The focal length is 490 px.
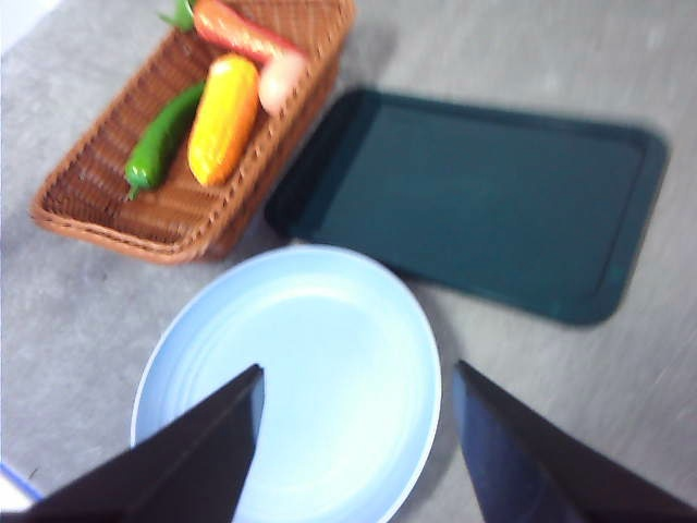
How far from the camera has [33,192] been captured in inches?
20.71

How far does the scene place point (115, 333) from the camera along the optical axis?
0.392 m

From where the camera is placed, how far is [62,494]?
0.069m

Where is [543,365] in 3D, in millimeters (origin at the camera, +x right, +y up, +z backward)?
(109, -61, -287)

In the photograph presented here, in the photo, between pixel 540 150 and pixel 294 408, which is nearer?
pixel 294 408

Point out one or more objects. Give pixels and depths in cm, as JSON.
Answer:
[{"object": "flat dark tray", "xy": [479, 196], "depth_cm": 35.7}]

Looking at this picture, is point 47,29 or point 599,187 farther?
point 47,29

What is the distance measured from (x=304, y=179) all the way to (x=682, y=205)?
0.274m

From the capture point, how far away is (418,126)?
16.20 inches

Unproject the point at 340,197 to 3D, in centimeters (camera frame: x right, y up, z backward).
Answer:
(-1.4, 5.1, -39.7)

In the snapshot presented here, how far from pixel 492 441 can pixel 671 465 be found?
21.3 centimetres

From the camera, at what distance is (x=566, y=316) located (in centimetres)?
29.3

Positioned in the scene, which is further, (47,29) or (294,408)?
(47,29)

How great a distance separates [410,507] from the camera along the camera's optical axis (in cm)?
27.0

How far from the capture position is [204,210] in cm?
42.0

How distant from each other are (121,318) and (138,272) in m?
0.042

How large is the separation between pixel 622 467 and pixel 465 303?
24.8 cm

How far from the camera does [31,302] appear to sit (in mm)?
438
